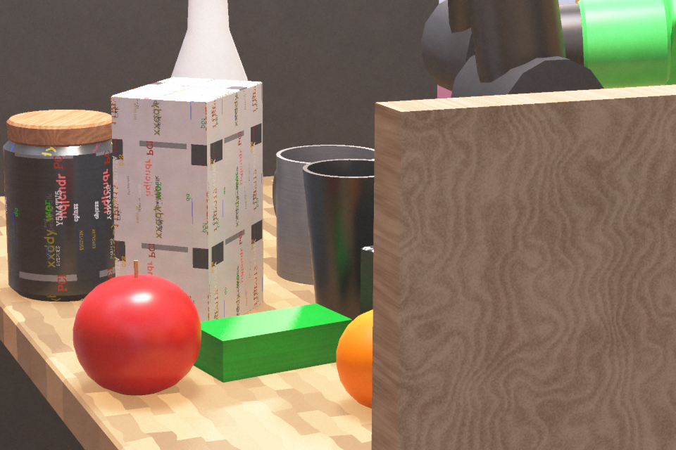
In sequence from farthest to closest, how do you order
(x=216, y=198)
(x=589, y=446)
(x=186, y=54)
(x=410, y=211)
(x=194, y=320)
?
(x=186, y=54)
(x=216, y=198)
(x=194, y=320)
(x=589, y=446)
(x=410, y=211)

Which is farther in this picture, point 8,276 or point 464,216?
point 8,276

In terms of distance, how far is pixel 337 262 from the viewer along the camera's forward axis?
1.124 meters

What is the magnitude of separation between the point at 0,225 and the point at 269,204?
24.1cm

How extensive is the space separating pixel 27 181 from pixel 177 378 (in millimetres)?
257

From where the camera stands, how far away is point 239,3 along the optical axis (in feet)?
5.248

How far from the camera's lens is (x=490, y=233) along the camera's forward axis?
540mm

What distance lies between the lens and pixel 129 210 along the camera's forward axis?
1113mm

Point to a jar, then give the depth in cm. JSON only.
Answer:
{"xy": [59, 203], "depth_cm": 117.9}

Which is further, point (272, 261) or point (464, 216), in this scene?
point (272, 261)

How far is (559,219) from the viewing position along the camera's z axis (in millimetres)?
549

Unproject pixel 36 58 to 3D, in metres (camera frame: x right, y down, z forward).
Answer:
(-0.273, -0.151, 1.536)

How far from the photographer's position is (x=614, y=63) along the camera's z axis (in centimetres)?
131.8

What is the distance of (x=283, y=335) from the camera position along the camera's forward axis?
104.1 cm

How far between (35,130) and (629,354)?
2.246 ft

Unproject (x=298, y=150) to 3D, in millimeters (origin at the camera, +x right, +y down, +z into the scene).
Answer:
(-30, -57, 1294)

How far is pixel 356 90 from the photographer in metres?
1.665

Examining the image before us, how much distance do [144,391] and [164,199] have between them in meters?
0.164
